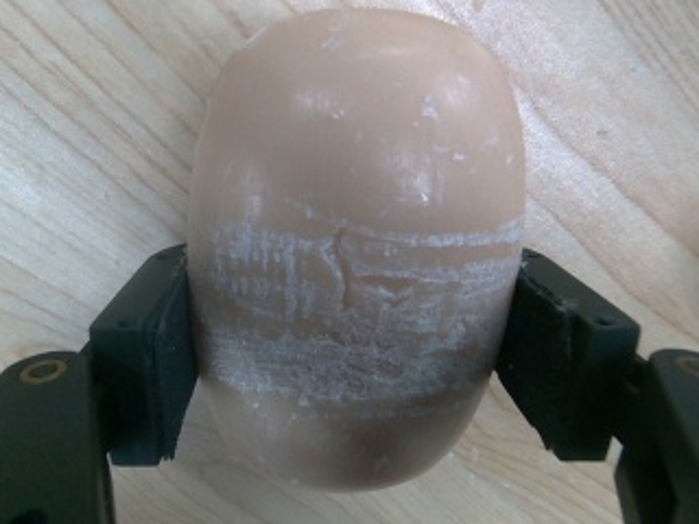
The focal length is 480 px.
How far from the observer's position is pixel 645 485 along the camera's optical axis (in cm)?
7.0

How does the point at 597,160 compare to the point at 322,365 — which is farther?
the point at 597,160

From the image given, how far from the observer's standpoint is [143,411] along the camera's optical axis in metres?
0.07

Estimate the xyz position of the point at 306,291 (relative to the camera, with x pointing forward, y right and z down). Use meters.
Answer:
(0.070, -0.006, 0.004)

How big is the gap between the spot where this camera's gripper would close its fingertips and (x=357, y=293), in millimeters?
42

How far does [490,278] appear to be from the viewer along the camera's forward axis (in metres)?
0.08

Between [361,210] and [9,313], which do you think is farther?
[9,313]

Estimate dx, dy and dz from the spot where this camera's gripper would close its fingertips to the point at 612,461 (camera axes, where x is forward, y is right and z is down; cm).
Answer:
(1.6, 6.8, 4.4)

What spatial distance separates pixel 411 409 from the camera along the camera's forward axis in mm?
80

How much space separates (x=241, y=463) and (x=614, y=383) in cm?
8.8

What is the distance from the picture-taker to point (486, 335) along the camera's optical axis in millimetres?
81

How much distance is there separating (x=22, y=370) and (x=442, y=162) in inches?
2.60

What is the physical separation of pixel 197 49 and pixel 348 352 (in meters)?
0.06

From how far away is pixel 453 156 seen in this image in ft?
0.22

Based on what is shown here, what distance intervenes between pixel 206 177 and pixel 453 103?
3.8 cm

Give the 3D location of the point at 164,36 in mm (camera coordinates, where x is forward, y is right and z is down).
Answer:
(83, -33, -41)

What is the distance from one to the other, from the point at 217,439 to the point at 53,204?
0.07 m

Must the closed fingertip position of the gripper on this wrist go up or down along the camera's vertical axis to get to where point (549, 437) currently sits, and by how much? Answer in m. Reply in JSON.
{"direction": "down", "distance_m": 0.021}

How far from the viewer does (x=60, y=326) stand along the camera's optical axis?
102 mm

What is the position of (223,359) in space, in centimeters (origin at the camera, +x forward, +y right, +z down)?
(7.9, -2.1, 1.6)

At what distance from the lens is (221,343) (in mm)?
78

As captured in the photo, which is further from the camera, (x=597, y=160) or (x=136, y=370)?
(x=597, y=160)

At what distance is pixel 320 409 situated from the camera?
0.255 ft

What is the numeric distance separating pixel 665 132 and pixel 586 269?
0.03 m

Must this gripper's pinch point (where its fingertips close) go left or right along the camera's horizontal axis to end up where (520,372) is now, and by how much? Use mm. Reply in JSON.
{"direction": "right", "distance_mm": 30}
